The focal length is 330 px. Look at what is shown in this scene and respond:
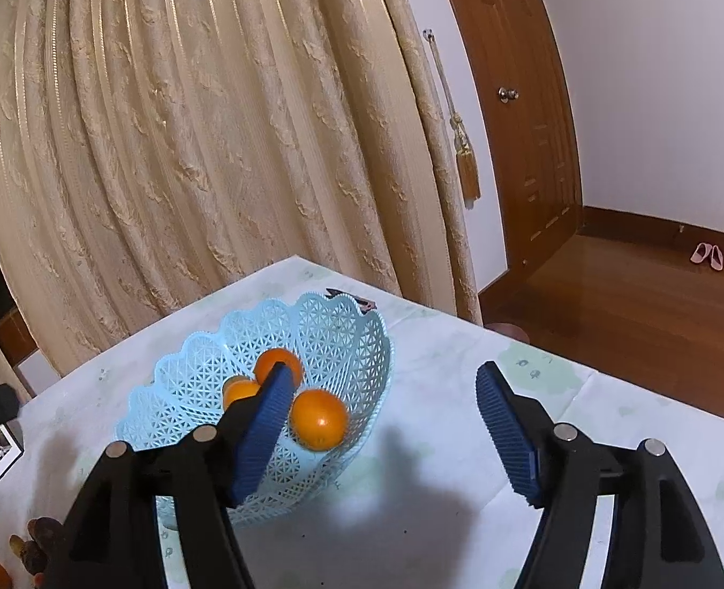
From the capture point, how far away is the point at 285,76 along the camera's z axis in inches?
25.18

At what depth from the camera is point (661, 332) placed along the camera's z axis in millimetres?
978

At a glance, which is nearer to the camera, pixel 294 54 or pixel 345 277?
pixel 345 277

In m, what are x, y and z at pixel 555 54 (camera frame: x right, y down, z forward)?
(1.193, -1.505, 1.388)

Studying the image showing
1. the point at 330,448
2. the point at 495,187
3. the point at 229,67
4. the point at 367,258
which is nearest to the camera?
the point at 330,448

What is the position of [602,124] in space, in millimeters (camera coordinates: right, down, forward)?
(1516, -1076, 1468)

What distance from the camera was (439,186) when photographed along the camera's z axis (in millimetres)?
886

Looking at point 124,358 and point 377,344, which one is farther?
point 124,358

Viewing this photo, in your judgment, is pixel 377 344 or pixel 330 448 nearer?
pixel 330 448

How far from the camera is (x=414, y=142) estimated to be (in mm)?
814

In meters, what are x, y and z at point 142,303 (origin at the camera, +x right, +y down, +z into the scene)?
(-0.528, 0.026, 0.665)

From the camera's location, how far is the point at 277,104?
25.12 inches

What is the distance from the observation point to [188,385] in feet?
0.843

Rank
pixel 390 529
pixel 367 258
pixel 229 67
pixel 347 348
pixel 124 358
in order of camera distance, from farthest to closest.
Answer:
1. pixel 367 258
2. pixel 229 67
3. pixel 124 358
4. pixel 347 348
5. pixel 390 529

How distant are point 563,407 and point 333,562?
160mm

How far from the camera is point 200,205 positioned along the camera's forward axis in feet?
1.952

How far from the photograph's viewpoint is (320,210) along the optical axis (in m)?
0.781

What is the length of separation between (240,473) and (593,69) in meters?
2.388

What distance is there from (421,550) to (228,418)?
0.118m

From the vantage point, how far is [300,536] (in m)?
0.146

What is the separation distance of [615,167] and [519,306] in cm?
123.1

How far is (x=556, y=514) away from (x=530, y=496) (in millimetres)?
18

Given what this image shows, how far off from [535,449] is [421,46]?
982 millimetres
